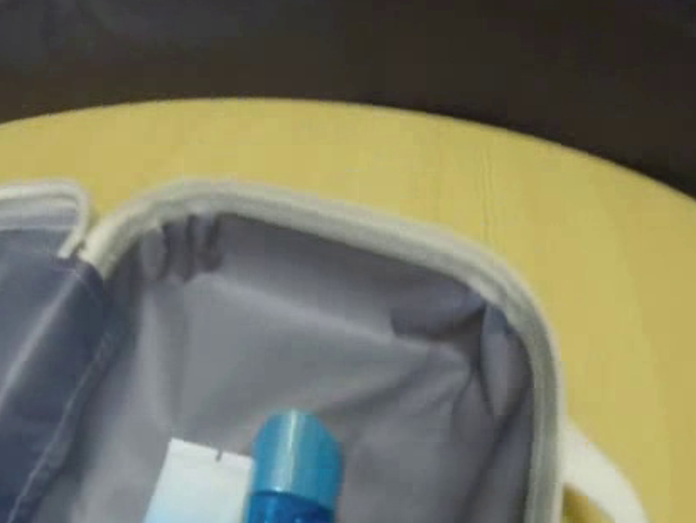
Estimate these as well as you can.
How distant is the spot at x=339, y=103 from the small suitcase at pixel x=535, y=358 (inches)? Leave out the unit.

17.2

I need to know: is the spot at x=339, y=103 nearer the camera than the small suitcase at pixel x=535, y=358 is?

no

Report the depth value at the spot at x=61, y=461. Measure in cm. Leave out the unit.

18.6

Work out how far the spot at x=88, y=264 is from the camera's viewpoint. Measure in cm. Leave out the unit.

21.6

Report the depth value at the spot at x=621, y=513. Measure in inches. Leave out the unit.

6.4

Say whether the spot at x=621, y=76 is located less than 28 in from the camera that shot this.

yes

